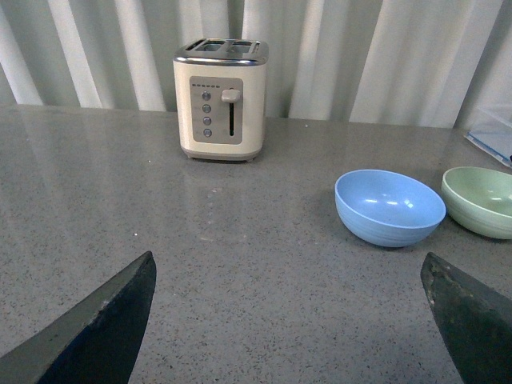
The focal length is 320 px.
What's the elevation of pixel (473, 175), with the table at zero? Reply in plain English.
Pixel (473, 175) is 0.041 m above the table.
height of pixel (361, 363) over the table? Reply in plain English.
Measured up from the table, pixel (361, 363) is at 0.000 m.
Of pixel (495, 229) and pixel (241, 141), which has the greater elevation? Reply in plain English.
The one that's higher is pixel (241, 141).
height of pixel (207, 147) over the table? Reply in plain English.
Measured up from the table, pixel (207, 147) is at 0.038 m.
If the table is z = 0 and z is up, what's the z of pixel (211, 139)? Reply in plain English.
Measured up from the table, pixel (211, 139) is at 0.053 m.
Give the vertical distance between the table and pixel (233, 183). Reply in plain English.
Measured up from the table, pixel (233, 183) is at 0.000 m.
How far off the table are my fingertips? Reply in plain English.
To bring its tips level with the table, the hand must descend 0.185 m.
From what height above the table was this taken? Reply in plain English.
The lens's height over the table is 0.257 m.
